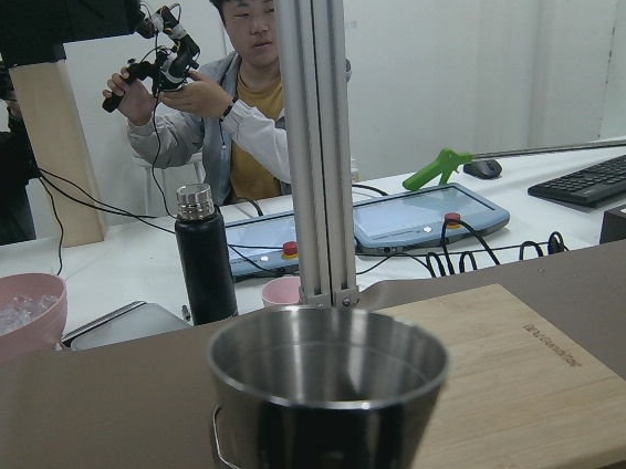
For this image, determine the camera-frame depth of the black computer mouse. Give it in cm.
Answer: 127.6 cm
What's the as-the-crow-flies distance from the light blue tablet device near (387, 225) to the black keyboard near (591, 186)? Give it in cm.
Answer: 45.0 cm
